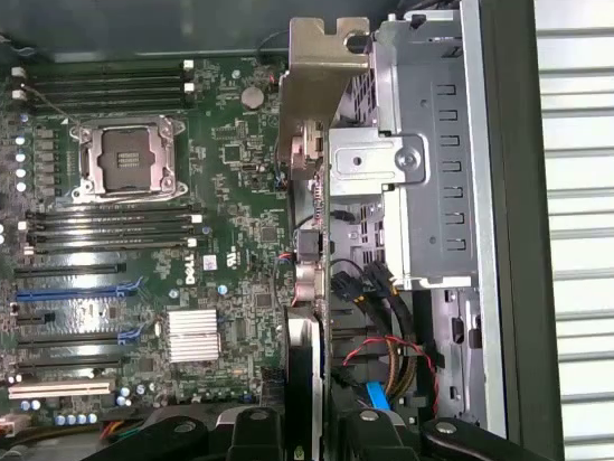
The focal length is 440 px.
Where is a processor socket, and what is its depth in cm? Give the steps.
Location: (126, 161)
Endpoints: (80, 160), (174, 158)
Size in pixels = √((174 - 80)² + (160 - 158)²) = 94 px
Physical size ≈ 8.4 cm
Depth = focal length × physical size / size in pixels = 440 × 8.4 / 94 = 39.3 cm
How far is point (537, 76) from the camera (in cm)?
25.8
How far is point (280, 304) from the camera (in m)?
0.395
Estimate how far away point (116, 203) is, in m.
0.393
